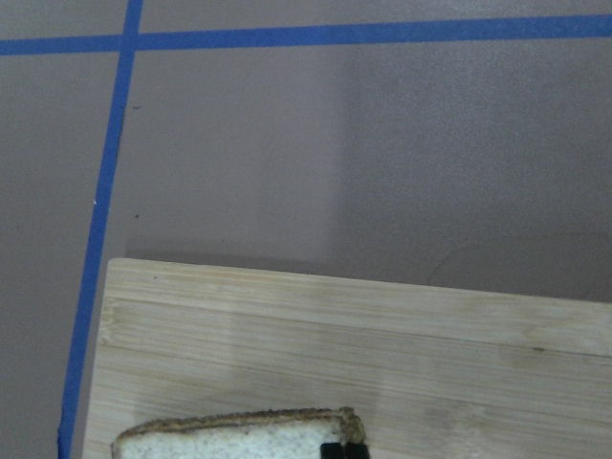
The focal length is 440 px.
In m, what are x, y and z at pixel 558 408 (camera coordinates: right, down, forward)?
(0.092, 0.066, 0.161)

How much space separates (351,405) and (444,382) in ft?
0.12

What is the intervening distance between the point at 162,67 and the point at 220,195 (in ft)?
0.28

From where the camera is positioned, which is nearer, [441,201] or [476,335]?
[476,335]

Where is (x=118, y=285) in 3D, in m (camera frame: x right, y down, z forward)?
(-0.093, 0.028, 0.217)

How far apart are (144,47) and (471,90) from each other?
0.587 feet

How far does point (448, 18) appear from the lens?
0.21 m

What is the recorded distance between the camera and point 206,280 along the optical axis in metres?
0.20

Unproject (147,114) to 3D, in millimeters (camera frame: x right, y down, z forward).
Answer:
(-88, -63, 245)

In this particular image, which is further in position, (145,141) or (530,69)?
(145,141)

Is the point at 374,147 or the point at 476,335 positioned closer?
the point at 476,335

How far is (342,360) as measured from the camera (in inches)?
7.24

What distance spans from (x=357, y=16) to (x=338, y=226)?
105 millimetres

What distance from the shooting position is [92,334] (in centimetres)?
23.7

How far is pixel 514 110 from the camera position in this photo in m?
0.20

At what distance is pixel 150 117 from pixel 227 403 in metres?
0.16

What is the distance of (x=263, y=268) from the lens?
21.6cm

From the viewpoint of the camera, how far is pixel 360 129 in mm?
213

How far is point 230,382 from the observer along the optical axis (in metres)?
0.20

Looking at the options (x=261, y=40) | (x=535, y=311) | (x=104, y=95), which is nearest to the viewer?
(x=535, y=311)

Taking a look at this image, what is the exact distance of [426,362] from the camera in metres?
0.17

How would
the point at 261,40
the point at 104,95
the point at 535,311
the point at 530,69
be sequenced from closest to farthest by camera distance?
the point at 535,311 < the point at 530,69 < the point at 261,40 < the point at 104,95

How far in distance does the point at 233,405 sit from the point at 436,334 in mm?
92
